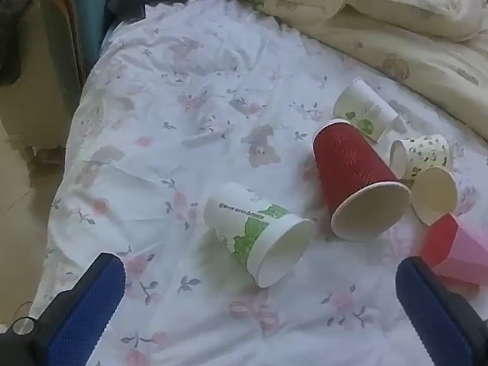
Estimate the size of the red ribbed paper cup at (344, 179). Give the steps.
Real size ≈ 13.1 cm
Edge pixels: (313, 143), (387, 229)
Apparent size = sqrt((387 - 313)^2 + (229 - 143)^2) = 113 px
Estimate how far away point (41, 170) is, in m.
0.90
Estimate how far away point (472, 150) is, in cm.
45.3
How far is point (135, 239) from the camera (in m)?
0.27
